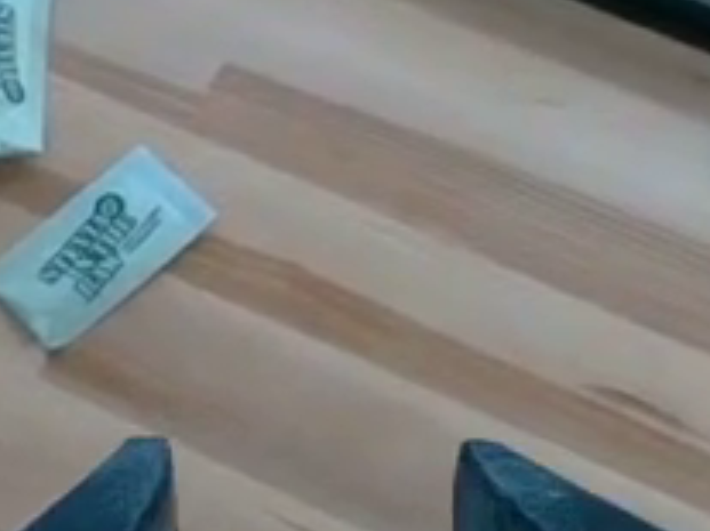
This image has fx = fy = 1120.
Input: From where this photo was taken, how far away is pixel (687, 412)?
Output: ~13 in.
Input: Work out how far pixel (169, 176) is from the camera's viewpoint.
Output: ~13 in.
Input: Would you say pixel (15, 419) sits under 5.6 in away from the camera?
Output: Nope.
Input: Compute the norm of the vector from pixel (670, 361) to pixel (355, 217).
Output: ~4 in.
Input: Guess how far pixel (355, 217) is from the lens.
Output: ~13 in.
Input: Estimate the distance between the camera and pixel (708, 484).
Output: ~13 in.
Input: So how far away from us is pixel (670, 361) in this picture?
Output: ~13 in.
